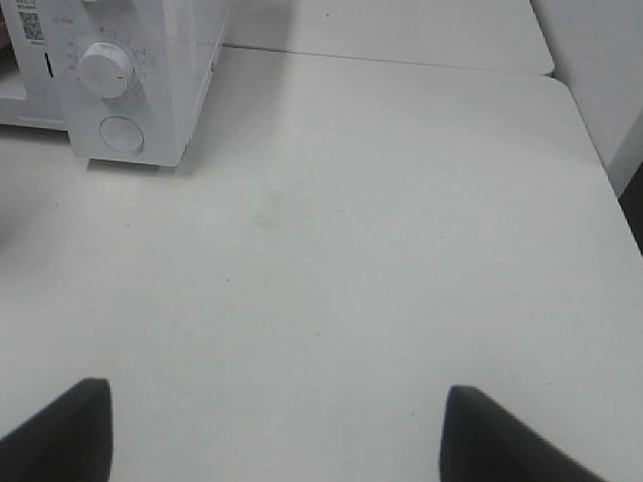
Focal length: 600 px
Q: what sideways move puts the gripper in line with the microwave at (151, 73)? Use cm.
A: Should be 9.2 centimeters left.
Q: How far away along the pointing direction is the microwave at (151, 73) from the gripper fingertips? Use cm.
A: 38.3 centimeters in the pointing direction.
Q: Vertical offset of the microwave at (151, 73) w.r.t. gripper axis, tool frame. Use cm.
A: That's 4.6 centimeters up, gripper frame.
